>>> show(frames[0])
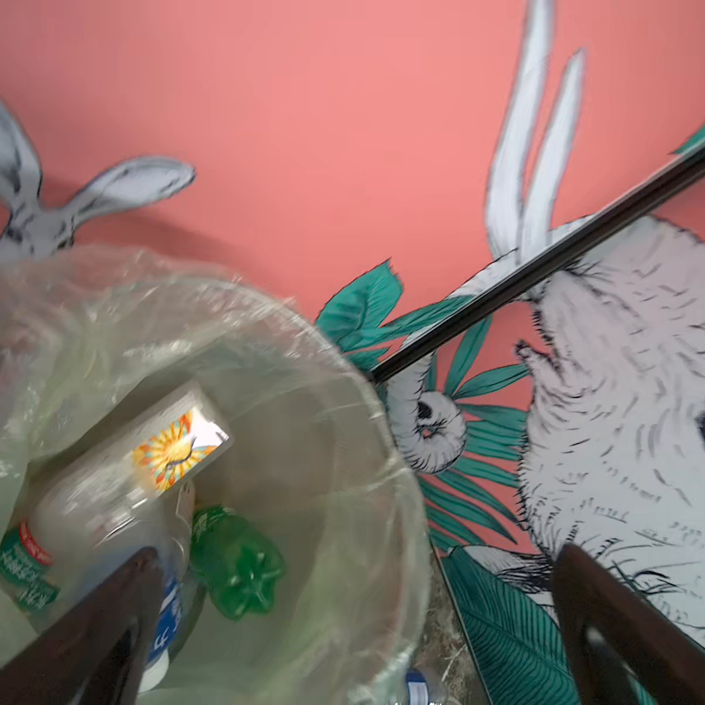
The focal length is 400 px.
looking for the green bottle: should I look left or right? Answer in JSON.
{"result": "left"}

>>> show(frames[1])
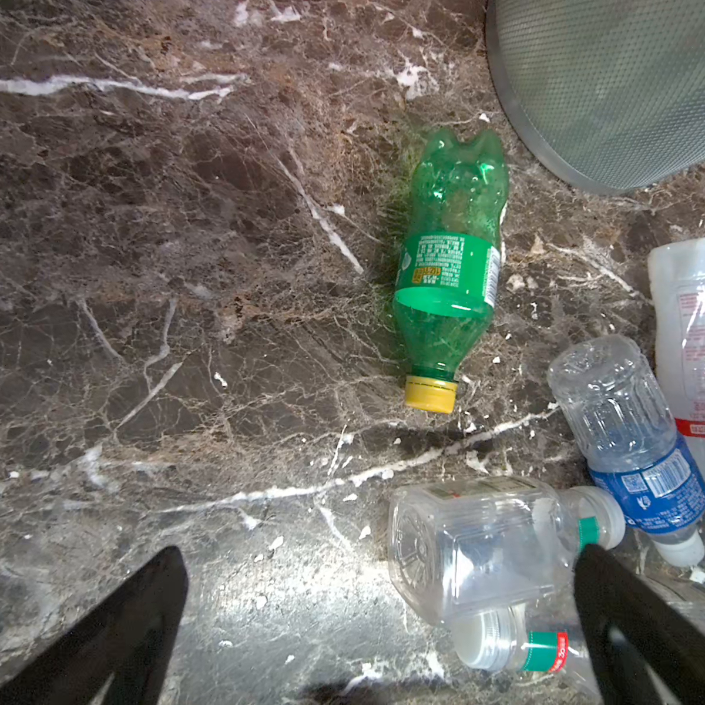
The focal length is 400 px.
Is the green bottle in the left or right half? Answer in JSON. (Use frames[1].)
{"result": "right"}

